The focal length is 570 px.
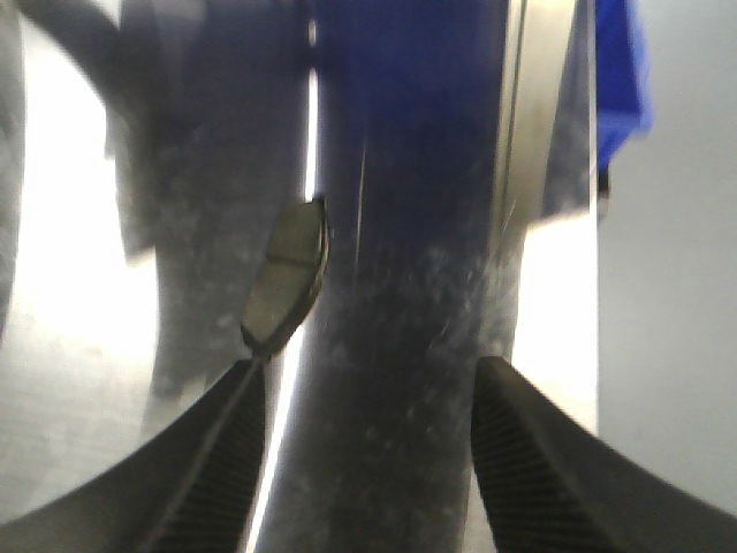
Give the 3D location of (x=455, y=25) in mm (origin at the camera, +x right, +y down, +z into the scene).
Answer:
(69, -182, 447)

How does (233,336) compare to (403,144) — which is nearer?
(233,336)

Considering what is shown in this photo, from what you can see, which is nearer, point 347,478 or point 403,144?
point 347,478

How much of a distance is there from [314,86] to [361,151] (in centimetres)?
7.5

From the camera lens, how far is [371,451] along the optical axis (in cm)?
30.3

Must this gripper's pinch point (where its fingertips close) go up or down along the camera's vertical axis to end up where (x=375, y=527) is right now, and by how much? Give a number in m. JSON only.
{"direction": "down", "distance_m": 0.104}

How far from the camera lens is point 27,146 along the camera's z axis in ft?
1.456

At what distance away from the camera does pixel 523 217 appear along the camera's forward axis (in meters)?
0.355

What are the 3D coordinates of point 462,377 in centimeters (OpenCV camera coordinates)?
(5.2, 6.5, 31.4)

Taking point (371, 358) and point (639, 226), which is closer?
point (371, 358)

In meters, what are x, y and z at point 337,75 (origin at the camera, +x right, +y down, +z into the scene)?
(-0.022, -0.140, 0.437)

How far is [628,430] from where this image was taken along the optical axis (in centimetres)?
103.3

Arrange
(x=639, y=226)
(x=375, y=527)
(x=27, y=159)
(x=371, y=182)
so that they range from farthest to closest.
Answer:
1. (x=639, y=226)
2. (x=27, y=159)
3. (x=371, y=182)
4. (x=375, y=527)

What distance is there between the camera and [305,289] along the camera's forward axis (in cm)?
34.1

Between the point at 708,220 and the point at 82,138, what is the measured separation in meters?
1.126

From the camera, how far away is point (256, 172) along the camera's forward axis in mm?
401

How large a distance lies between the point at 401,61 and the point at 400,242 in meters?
0.159

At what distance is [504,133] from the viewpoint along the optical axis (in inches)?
15.27

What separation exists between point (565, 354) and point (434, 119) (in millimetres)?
186

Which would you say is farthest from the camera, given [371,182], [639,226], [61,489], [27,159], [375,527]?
[639,226]

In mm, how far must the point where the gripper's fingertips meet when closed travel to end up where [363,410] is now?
200

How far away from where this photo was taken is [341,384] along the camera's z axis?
0.322m

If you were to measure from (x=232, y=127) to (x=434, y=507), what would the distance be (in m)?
0.294

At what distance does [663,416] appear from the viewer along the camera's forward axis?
3.392 feet

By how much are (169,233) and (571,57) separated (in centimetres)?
30.8

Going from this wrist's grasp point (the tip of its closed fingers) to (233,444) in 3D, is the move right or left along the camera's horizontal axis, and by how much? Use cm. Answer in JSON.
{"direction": "left", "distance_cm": 2.2}

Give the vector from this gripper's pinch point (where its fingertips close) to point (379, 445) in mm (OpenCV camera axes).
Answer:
(7, 69, 183)
